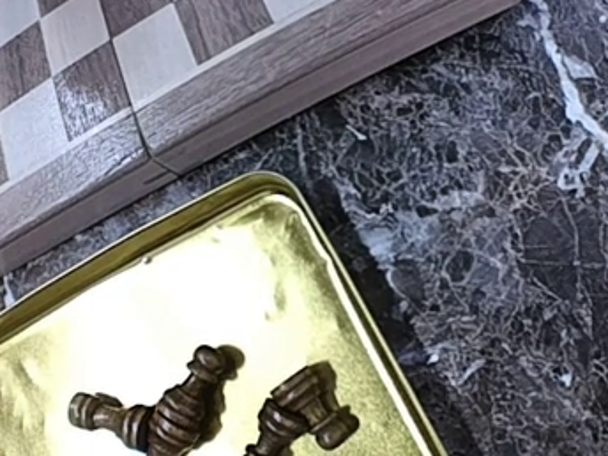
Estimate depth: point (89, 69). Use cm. Close to 21.0 centimetres.
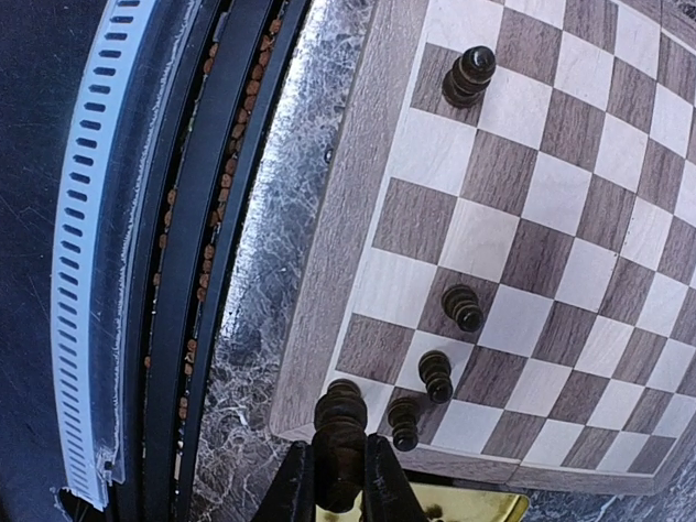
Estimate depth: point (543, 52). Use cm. Close to 13.5 centimetres.
